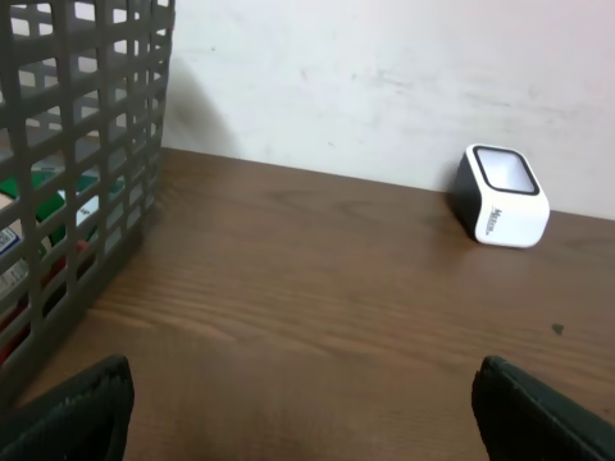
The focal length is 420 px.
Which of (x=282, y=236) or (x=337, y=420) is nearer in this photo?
(x=337, y=420)

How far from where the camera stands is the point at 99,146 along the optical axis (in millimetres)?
284

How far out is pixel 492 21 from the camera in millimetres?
510

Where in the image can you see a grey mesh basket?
(41,141)

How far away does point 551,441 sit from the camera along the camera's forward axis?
68mm

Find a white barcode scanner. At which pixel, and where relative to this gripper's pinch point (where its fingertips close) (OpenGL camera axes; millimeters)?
(504,195), offset (231, 75, -390)

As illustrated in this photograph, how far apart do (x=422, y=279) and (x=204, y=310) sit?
21.8 centimetres

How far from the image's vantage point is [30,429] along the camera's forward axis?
0.063 m

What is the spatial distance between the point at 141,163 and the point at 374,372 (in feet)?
0.882

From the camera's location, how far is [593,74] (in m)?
0.534

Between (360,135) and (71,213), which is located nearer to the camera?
(71,213)

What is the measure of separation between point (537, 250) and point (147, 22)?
48.5 centimetres

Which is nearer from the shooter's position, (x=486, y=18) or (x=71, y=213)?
(x=71, y=213)

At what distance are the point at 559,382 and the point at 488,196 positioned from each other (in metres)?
0.220

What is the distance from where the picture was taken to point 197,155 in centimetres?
59.5

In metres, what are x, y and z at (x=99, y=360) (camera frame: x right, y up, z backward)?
(-0.143, -0.089, -0.281)

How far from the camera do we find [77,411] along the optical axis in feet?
0.247

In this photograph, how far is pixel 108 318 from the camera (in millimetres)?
313

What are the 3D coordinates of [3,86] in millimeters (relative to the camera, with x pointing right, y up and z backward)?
(-126, 60, -168)
